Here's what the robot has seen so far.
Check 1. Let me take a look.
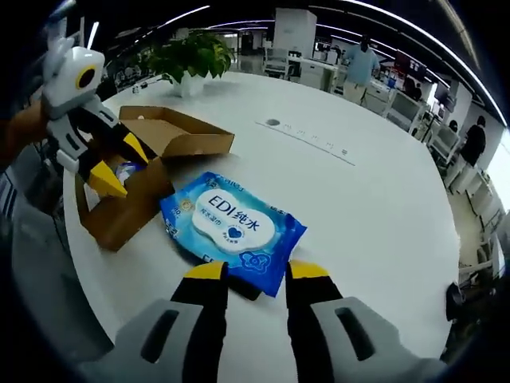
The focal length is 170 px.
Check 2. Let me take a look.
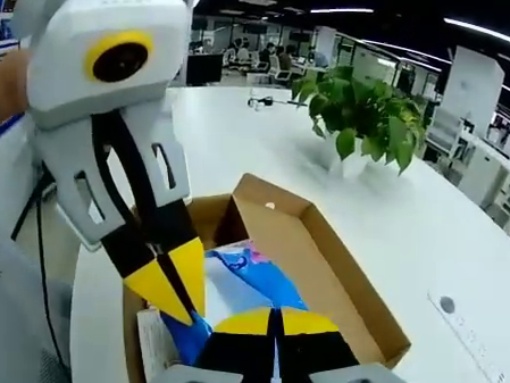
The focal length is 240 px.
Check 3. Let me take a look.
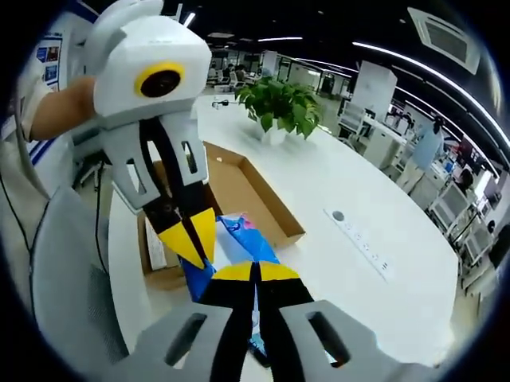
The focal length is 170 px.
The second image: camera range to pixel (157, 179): 12cm
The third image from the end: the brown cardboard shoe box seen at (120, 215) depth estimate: 18cm
